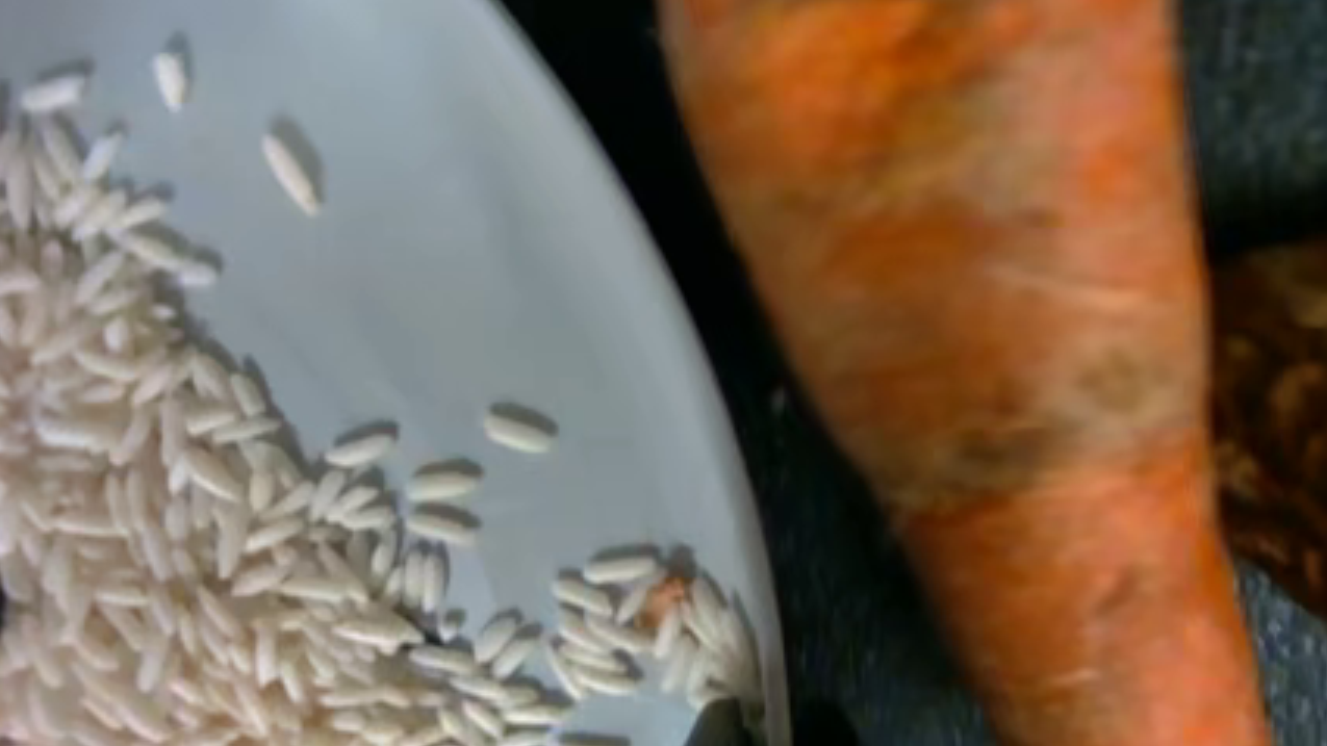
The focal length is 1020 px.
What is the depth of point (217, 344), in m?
0.090
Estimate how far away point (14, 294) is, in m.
0.087
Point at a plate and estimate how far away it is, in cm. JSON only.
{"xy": [466, 294], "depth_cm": 9.0}
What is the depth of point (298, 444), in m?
0.092
